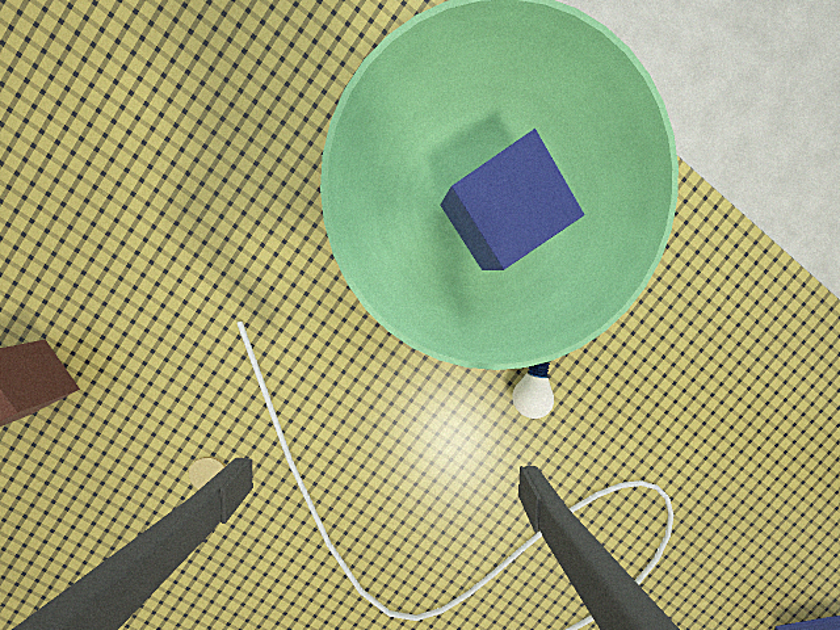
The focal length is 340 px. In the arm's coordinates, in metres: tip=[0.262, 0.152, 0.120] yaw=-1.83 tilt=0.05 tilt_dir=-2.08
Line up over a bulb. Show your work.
Bulb: pixel (534, 393)
Going straight down, the gripper lands at: (392, 396)
Error right in the picture ≈ 0.082 m
Error up in the picture ≈ 0.011 m
Picture right, in the arm's axes = (cos(yaw), sin(yaw)) = (cos(-1.83), sin(-1.83)) = (-0.256, -0.967)
Picture up, in the arm's axes = (-sin(yaw), cos(yaw)) = (0.967, -0.256)
Move = error right × picture right + error up × picture up = 0.082 × (-0.256, -0.967) + 0.011 × (0.967, -0.256) = (-0.010, -0.082) m
New position = tip + move = (0.262, 0.152) + (-0.010, -0.082) = (0.252, 0.070) m
Length of the move = √((-0.010)² + (-0.082)²) = 0.083 m
Lined up before the move (within 0.02 m)? 0.083 ≥ 0.02, so no
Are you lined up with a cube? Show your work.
Cube: pixel (511, 204)
Going straight down, the gripper lands at: (392, 396)
Error right in the picture ≈ 0.053 m
Error up in the picture ≈ 0.110 m
Picture right, in the arm's axes = (cos(yaw), sin(yaw)) = (cos(-1.83), sin(-1.83)) = (-0.256, -0.967)
Picture up, in the arm's axes = (-sin(yaw), cos(yaw)) = (0.967, -0.256)
Move = error right × picture right + error up × picture up = 0.053 × (-0.256, -0.967) + 0.110 × (0.967, -0.256) = (0.093, -0.079) m
New position = tip + move = (0.262, 0.152) + (0.093, -0.079) = (0.355, 0.073) m
Length of the move = √(0.093² + (-0.079)²) = 0.122 m
Lined up (within 0.02 m)? 0.122 ≥ 0.02, so no
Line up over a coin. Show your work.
Coin: pixel (204, 470)
Going straight down, the gripper lands at: (392, 396)
Error right in the picture ≈ -0.116 m
Error up in the picture ≈ -0.048 m
Picture right, in the arm's axes = (cos(yaw), sin(yaw)) = (cos(-1.83), sin(-1.83)) = (-0.256, -0.967)
Picture up, in the arm's axes = (-sin(yaw), cos(yaw)) = (0.967, -0.256)
Move = error right × picture right + error up × picture up = -0.116 × (-0.256, -0.967) + (-0.048) × (0.967, -0.256) = (-0.017, 0.124) m
New position = tip + move = (0.262, 0.152) + (-0.017, 0.124) = (0.245, 0.276) m
Length of the move = √((-0.017)² + 0.124²) = 0.125 m
Lined up before the move (within 0.02 m)? 0.125 ≥ 0.02, so no
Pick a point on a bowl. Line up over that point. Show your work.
Bowl: pixel (457, 122)
Going straight down, the gripper lands at: (392, 396)
Error right in the picture ≈ 0.033 m
Error up in the picture ≈ 0.161 m
Picture right, in the arm's axes = (cos(yaw), sin(yaw)) = (cos(-1.83), sin(-1.83)) = (-0.256, -0.967)
Picture up, in the arm's axes = (-sin(yaw), cos(yaw)) = (0.967, -0.256)
Move = error right × picture right + error up × picture up = 0.033 × (-0.256, -0.967) + 0.161 × (0.967, -0.256) = (0.147, -0.073) m
New position = tip + move = (0.262, 0.152) + (0.147, -0.073) = (0.409, 0.079) m
Length of the move = √(0.147² + (-0.073)²) = 0.164 m
Lined up before the move (within 0.02 m)? 0.164 ≥ 0.02, so no
